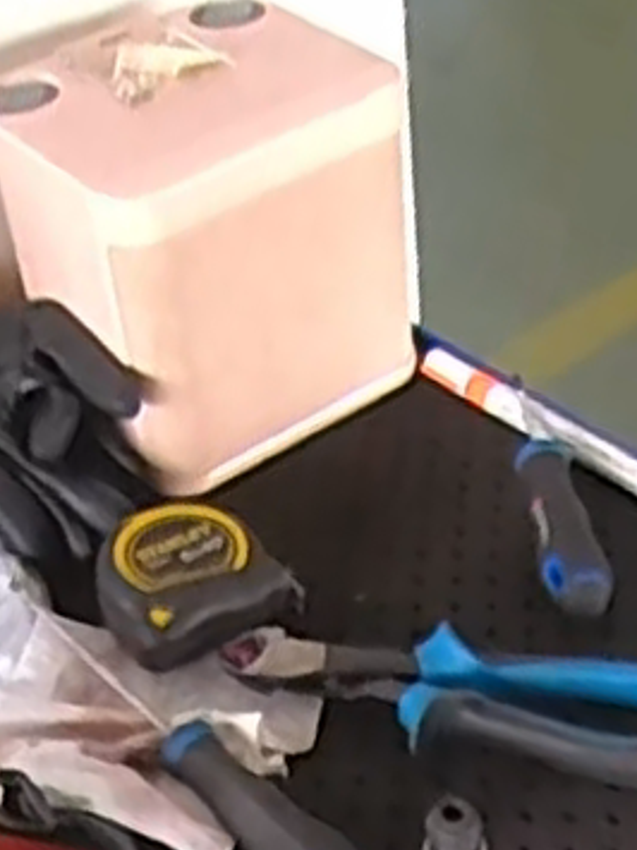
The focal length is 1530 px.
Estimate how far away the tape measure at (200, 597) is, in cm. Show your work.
Edge pixels: (107, 629), (278, 560)
Physical size ~ 7.6 cm
Size in the image = sqrt((278 - 107)**2 + (629 - 560)**2) = 184 px
Depth = focal length * physical size / size in the image = 1530 * 7.6 / 184 = 63.2 cm
